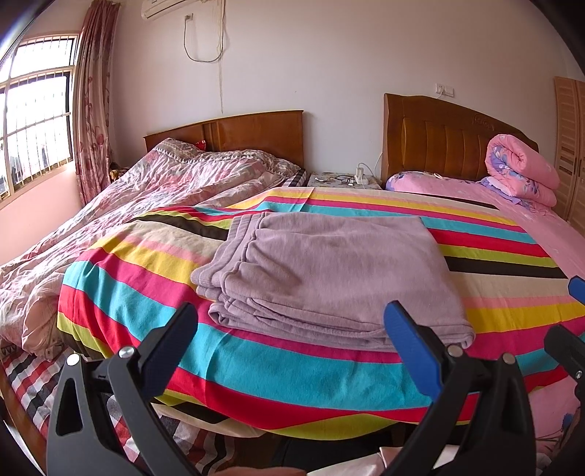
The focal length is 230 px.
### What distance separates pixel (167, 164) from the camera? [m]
Roughly 1.457 m.

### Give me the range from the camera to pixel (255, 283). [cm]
The camera is 23.8 cm from pixel (255, 283).

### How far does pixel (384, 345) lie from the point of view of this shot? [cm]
Maybe 19.8 cm.

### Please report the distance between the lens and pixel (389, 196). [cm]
60.8 cm.

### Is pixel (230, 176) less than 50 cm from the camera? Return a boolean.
False

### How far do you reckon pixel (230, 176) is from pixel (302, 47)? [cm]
It's about 117.5 cm.

